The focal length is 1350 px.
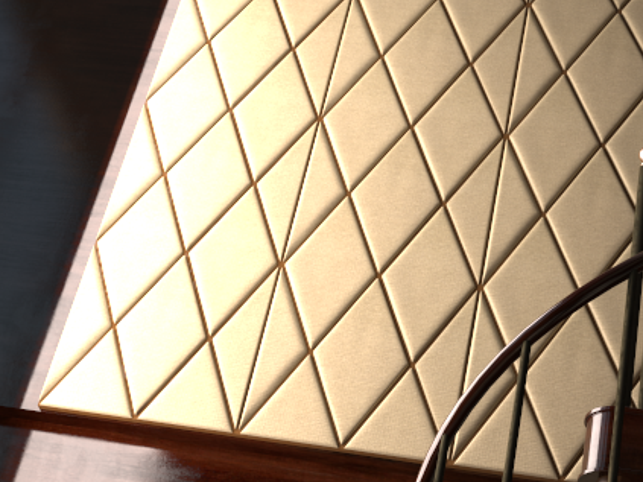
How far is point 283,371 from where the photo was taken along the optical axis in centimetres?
387

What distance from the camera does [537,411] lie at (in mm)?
3724

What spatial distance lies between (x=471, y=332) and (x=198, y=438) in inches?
33.4

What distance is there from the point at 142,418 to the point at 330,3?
5.57 ft

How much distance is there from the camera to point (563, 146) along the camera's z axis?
4.27m

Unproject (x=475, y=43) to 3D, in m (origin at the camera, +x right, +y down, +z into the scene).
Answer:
(0.51, -0.66, 4.57)

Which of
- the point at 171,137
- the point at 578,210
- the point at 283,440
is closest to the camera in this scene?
the point at 283,440

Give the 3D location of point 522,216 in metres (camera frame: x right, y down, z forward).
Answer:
(0.61, -0.07, 4.12)

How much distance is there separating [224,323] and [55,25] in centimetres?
147

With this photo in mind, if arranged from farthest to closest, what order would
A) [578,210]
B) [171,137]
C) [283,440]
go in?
[171,137], [578,210], [283,440]

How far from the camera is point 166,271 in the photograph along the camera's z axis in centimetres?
413

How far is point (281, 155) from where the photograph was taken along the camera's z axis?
172 inches

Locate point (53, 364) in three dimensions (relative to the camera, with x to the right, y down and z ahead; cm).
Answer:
(-79, 36, 395)

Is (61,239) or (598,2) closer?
(61,239)

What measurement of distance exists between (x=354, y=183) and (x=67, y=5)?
4.49 feet

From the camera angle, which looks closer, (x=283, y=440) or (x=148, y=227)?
(x=283, y=440)

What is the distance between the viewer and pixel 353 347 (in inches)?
153

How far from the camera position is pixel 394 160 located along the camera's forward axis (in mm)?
4298

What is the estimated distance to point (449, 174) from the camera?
4.25 m

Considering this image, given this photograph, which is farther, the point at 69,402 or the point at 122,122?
the point at 122,122

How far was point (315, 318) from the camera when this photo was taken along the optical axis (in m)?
3.97

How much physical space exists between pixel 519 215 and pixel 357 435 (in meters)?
0.89

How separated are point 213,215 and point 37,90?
0.88 meters
